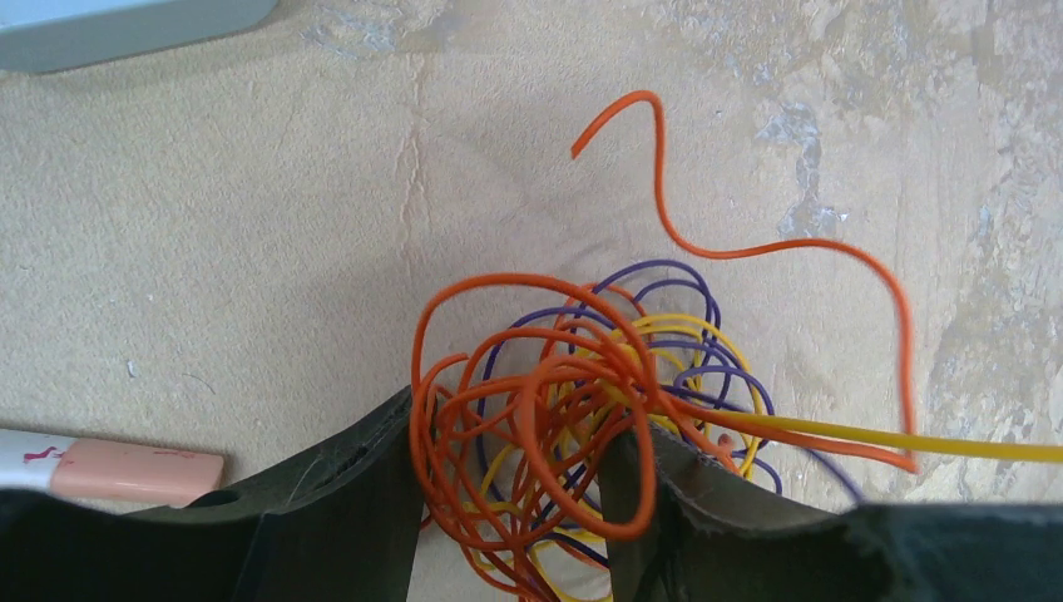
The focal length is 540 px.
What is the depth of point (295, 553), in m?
0.063
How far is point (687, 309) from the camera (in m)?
0.189
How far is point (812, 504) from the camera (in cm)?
21.2
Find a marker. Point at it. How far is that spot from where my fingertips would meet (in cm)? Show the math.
Where the fingertips would meet: at (511, 397), depth ≈ 14.8 cm
Marker: at (98, 469), depth ≈ 11.7 cm
Forward = object depth - fingertip depth = 11.7 - 14.8 = -3.1 cm
Right of the fingertips ≈ -9.0 cm
Down from the fingertips ≈ 1.1 cm
Total distance = sqrt(forward^2 + right^2 + down^2) = sqrt((-3.1)^2 + (-9.0)^2 + 1.1^2) = 9.6 cm
